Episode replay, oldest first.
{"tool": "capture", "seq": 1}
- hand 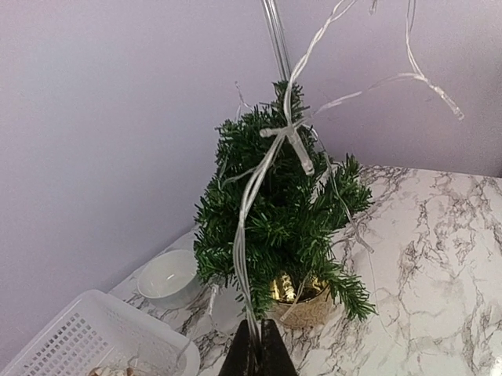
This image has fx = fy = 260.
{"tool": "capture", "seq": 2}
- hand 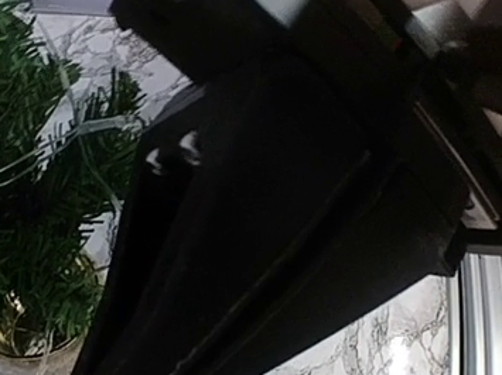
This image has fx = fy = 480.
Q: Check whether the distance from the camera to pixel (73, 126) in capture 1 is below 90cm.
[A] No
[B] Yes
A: B
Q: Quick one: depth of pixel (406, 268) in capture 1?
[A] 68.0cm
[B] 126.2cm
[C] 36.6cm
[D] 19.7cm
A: C
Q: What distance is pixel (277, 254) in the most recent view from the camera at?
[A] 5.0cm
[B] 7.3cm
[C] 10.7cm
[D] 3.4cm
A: B
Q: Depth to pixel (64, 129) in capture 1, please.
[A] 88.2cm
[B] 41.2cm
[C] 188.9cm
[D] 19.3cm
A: B
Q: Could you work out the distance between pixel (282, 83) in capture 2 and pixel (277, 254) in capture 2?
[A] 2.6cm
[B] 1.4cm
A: A
